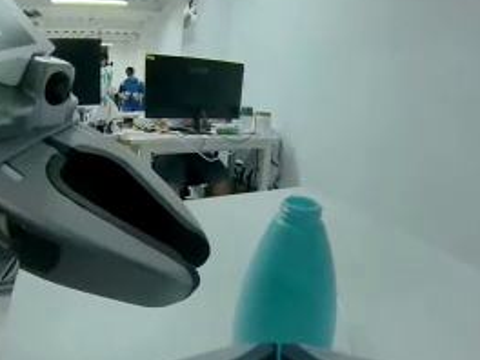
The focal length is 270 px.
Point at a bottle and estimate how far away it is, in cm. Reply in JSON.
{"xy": [288, 277], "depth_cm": 15.6}
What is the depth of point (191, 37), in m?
2.57
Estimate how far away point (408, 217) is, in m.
1.23
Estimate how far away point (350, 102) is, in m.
1.40
